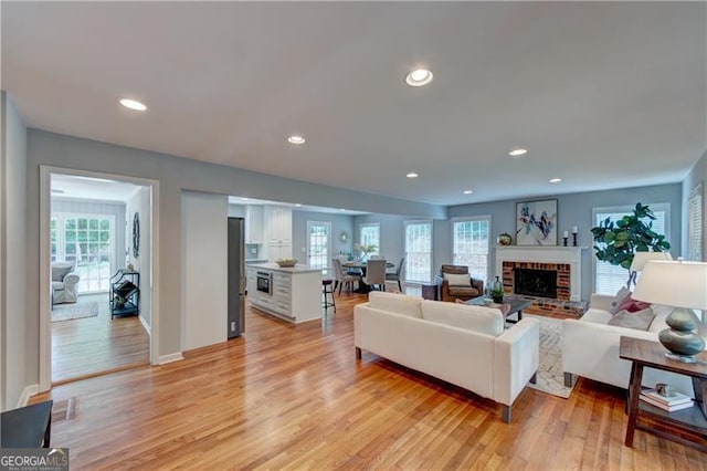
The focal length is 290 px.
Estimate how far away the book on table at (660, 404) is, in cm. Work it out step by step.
Edges: (639, 399), (693, 402)
True size ≈ 39.5 cm
Size in the image = sqrt((693 - 639)^2 + (402 - 399)^2) = 54 px
Depth = focal length * true size / size in the image = 290 * 39.5 / 54 = 212.1 cm
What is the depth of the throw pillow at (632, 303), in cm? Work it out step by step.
Edges: (621, 303), (650, 306)
True size ≈ 32.2 cm
Size in the image = sqrt((650 - 621)^2 + (306 - 303)^2) = 29 px
Depth = focal length * true size / size in the image = 290 * 32.2 / 29 = 322.0 cm
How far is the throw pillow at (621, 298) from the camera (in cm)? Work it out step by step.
Edges: (628, 288), (611, 313)
True size ≈ 40.2 cm
Size in the image = sqrt((628 - 611)^2 + (313 - 288)^2) = 30 px
Depth = focal length * true size / size in the image = 290 * 40.2 / 30 = 388.6 cm
